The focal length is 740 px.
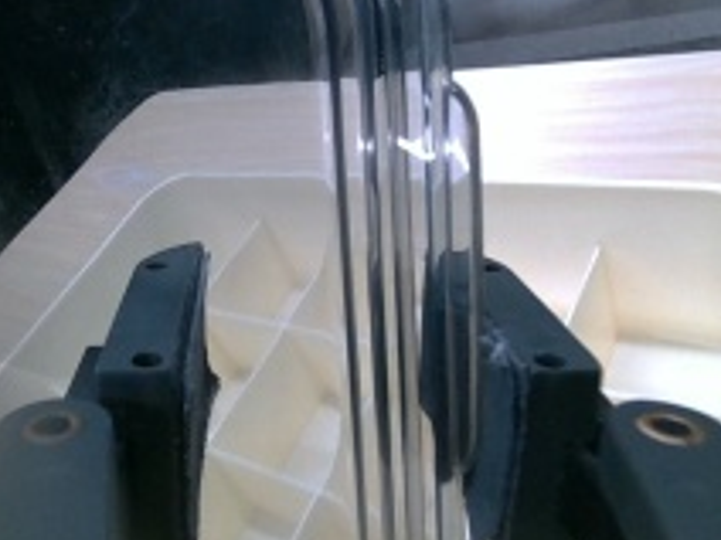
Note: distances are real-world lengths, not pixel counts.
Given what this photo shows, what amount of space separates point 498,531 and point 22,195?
0.144m

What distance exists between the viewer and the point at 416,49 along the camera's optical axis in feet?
0.274

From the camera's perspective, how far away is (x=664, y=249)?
0.276 metres

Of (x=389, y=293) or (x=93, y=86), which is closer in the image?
(x=389, y=293)

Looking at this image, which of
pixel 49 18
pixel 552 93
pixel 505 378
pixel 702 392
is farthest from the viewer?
pixel 552 93

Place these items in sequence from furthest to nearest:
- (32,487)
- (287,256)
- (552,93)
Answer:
(552,93)
(287,256)
(32,487)

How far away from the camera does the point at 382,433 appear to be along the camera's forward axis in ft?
0.295

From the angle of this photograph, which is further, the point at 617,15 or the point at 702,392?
the point at 617,15

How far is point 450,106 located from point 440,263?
18 millimetres

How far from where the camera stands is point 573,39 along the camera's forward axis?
1.646 m

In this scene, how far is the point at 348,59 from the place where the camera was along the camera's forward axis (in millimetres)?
82

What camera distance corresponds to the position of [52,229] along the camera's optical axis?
174 mm

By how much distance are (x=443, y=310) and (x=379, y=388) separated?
0.040 ft

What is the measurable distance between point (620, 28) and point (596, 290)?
1.474 metres

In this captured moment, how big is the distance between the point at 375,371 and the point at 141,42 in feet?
0.269

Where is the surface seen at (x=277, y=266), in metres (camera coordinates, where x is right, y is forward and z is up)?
(-0.015, 0.127, 0.001)

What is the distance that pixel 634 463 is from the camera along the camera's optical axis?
69 mm

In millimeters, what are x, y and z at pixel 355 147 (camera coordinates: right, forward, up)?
(-1, 84, 14)

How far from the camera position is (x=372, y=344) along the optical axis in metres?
0.089

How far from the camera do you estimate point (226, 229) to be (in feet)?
0.450

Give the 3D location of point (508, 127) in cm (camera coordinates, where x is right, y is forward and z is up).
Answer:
(8.4, 44.5, 8.3)

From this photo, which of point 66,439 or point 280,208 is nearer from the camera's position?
point 66,439
